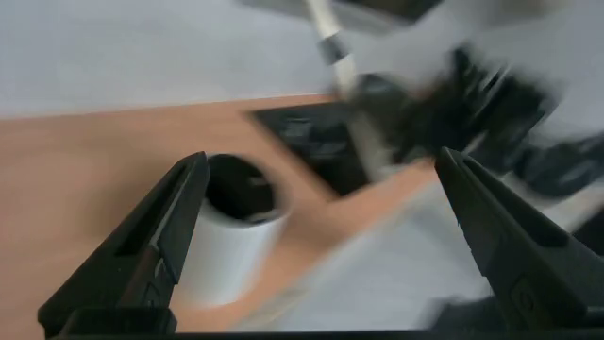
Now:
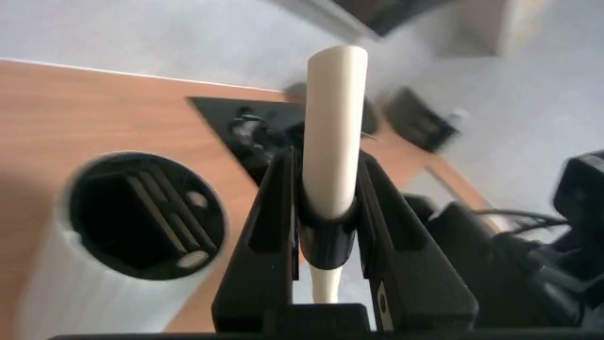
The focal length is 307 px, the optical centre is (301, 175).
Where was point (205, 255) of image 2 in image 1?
[271, 217]
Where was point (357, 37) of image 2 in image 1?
[386, 31]
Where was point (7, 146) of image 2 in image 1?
[133, 168]
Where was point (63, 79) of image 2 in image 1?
[156, 115]
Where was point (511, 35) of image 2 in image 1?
out of view
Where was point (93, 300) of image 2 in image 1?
[207, 250]
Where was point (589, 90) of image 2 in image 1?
out of view
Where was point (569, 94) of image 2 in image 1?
out of view
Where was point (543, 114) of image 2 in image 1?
out of view
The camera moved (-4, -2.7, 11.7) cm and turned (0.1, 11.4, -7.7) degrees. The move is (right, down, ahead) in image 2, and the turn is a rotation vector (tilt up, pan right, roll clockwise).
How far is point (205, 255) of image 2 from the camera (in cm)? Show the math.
Match in image 1: (271, 217)
Lens distortion: small
Corrected for the turn = (271, 217) rotated by (-0.1, -11.4, 7.7) degrees = (202, 211)
Parallax in y = 211 - 255 = -44 px
Pixels from centre = 211 - 175 = 36 px
Depth = (focal length * move down - pixels from centre * move ahead) / parallax = (307 * (-2.7) - 36 * 11.7) / (-44) = (-828.9 - 421.2) / (-44) = -1250.1 / (-44) = 28.4 cm
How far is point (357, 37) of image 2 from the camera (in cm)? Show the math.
Match in image 1: (386, 31)
Lens distortion: small
Corrected for the turn = (386, 31) rotated by (-0.1, -11.4, 7.7) degrees = (341, 45)
Parallax in x = 341 - 357 = -16 px
Pixels from centre = 341 - 301 = 40 px
Depth = (focal length * move right - pixels from centre * move ahead) / parallax = (307 * (-4) - 40 * 11.7) / (-16) = (-1228 - 468) / (-16) = -1696 / (-16) = 106.0 cm
